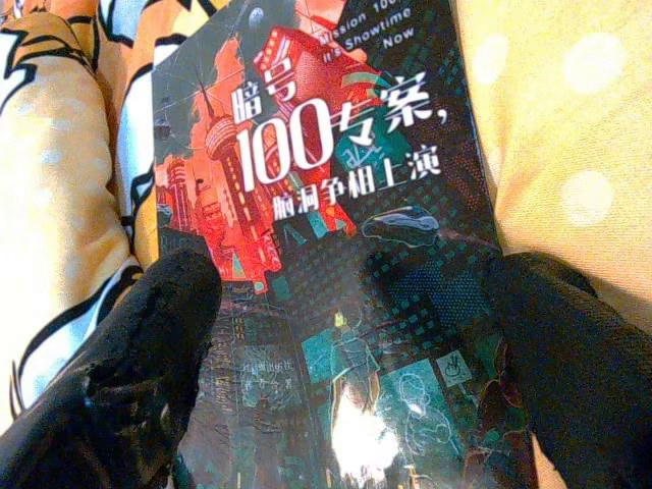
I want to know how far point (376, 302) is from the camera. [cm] 12.9 cm.
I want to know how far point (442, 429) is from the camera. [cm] 11.3 cm.
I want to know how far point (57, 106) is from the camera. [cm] 26.6 cm.
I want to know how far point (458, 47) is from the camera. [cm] 11.9 cm.
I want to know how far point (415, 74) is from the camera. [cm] 12.5 cm.
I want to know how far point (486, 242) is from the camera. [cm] 11.2 cm.
